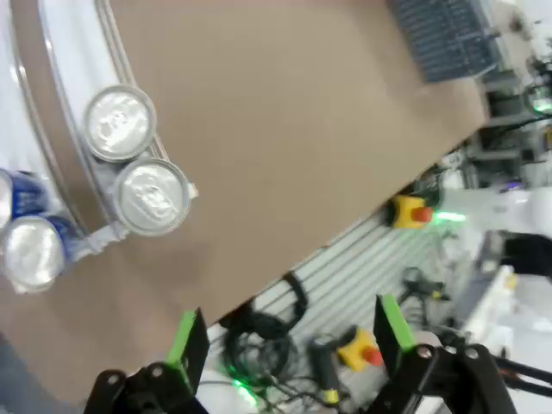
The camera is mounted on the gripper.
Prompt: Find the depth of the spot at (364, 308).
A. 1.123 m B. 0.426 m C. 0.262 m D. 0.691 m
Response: D. 0.691 m

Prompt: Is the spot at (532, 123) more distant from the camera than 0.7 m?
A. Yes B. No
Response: A. Yes

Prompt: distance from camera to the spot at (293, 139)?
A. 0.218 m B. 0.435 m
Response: B. 0.435 m

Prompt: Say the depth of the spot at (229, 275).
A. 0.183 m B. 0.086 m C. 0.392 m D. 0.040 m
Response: C. 0.392 m

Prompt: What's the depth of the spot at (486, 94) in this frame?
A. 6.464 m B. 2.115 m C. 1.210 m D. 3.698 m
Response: B. 2.115 m

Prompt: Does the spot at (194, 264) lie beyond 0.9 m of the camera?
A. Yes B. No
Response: B. No

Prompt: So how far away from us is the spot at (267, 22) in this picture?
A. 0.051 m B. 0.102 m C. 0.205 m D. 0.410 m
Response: D. 0.410 m

